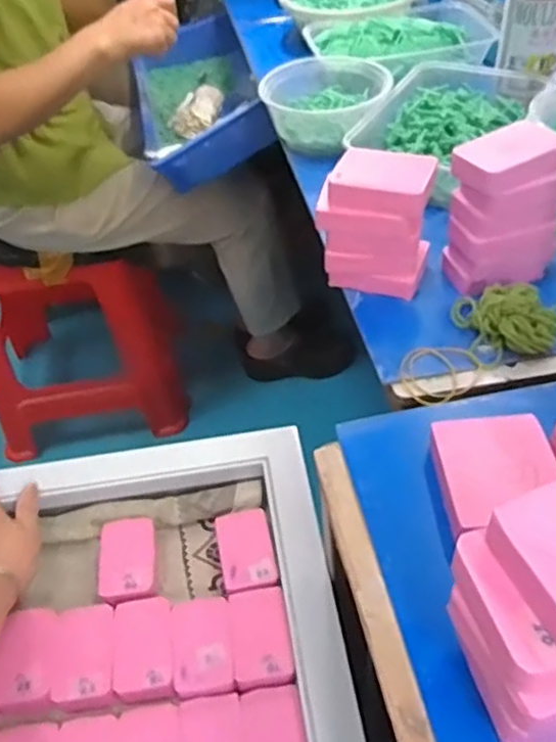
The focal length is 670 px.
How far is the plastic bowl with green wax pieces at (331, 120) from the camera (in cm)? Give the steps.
Edge pixels: (257, 88), (391, 88)
Actual size ≈ 14.4 cm
Size in the image = 391 - 257 = 134 px
Depth = focal length · actual size / size in the image = 670 · 14.4 / 134 = 72.0 cm
